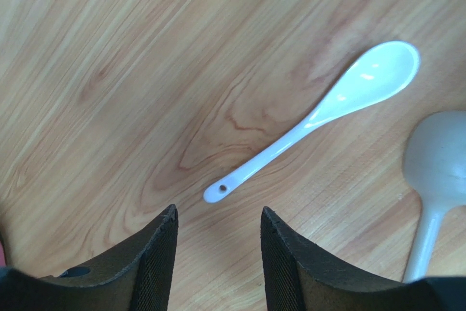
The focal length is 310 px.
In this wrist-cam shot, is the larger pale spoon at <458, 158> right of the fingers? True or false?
True.
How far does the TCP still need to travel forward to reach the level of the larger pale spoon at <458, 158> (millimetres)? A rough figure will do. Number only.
17
